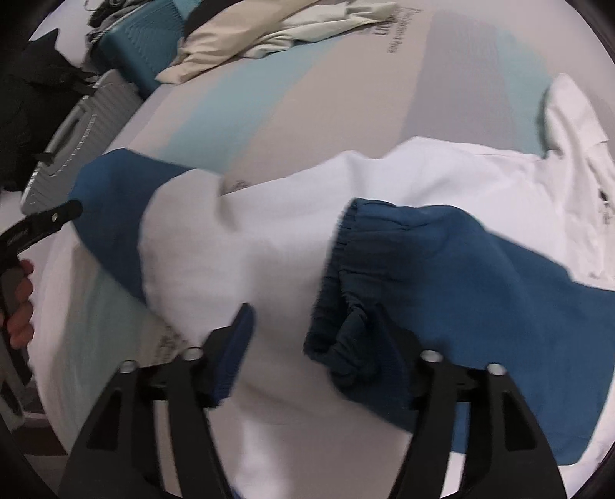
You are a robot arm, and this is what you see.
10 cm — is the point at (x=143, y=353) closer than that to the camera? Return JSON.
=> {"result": false}
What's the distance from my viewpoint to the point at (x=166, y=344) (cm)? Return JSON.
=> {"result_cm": 16.3}
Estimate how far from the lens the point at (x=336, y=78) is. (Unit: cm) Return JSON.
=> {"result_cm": 24.5}
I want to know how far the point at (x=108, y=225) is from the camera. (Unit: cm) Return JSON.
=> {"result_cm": 18.9}
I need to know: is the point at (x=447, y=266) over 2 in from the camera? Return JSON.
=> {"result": true}
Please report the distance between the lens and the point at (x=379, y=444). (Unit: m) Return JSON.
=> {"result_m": 0.101}
